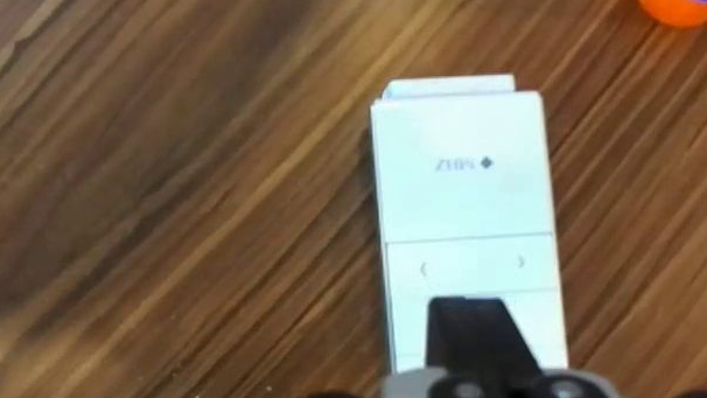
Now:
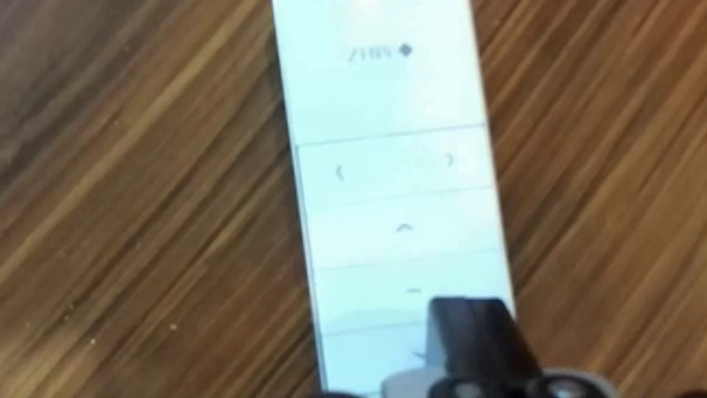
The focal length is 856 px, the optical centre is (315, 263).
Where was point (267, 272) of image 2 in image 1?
[353, 344]
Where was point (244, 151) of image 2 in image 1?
[337, 234]
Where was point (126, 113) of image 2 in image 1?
[235, 195]
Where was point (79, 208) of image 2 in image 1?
[190, 277]
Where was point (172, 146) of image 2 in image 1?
[274, 226]
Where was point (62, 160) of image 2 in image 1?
[177, 234]
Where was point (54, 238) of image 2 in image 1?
[166, 303]
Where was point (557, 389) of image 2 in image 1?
on the gripper
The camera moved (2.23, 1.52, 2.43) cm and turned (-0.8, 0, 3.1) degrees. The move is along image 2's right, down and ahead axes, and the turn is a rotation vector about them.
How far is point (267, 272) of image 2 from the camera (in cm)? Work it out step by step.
Match in image 1: (353, 344)
Lens distortion: small
Without the rotation = (353, 344) rotated by (0.8, 0, -3.1) degrees = (357, 330)
Shift in x = 357 − 267 = 90 px
Pixels from centre = 357 − 315 = 42 px
Depth = (focal length × move right − pixels from centre × move ahead) ÷ shift = (856 × 2.23 − 42 × 2.43) ÷ 90 = (1908.88 − 102.06) ÷ 90 = 1806.82 ÷ 90 = 20.1 cm
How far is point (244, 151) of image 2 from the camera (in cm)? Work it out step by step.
Match in image 1: (337, 234)
Lens distortion: small
Without the rotation = (337, 234) rotated by (0.8, 0, -3.1) degrees = (335, 221)
Shift in x = 335 − 244 = 91 px
Pixels from centre = 335 − 315 = 20 px
Depth = (focal length × move right − pixels from centre × move ahead) ÷ shift = (856 × 2.23 − 20 × 2.43) ÷ 91 = (1908.88 − 48.6) ÷ 91 = 1860.28 ÷ 91 = 20.4 cm
